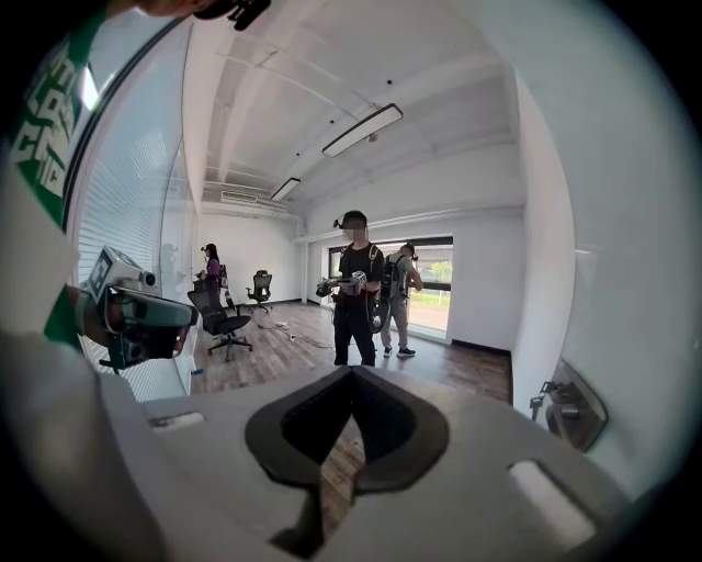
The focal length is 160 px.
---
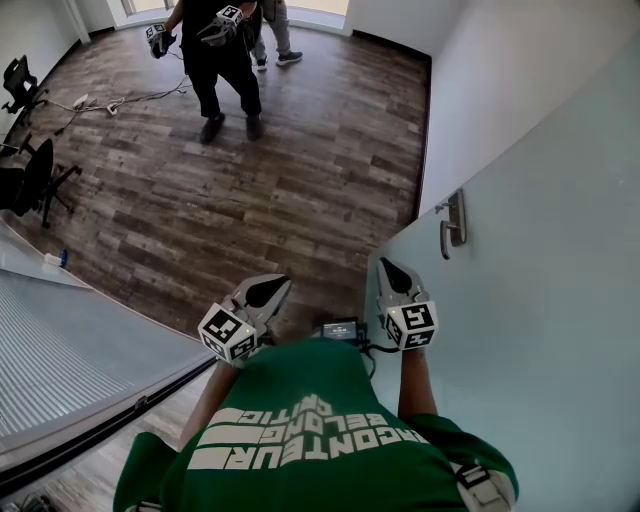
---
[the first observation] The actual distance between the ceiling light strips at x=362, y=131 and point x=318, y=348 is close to 2.99 metres.
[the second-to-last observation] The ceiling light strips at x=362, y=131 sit 1.55 metres from the camera.
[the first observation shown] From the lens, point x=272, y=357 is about 2.05 metres away.
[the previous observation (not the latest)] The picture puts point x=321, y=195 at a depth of 4.58 metres.
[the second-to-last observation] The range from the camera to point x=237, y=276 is 4.27 metres.
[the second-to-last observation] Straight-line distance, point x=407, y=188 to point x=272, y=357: 3.62 metres.
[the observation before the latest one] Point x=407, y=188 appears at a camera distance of 2.82 metres.
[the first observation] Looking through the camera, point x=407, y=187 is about 2.82 metres away.
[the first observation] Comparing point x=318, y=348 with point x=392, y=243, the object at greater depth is point x=392, y=243.
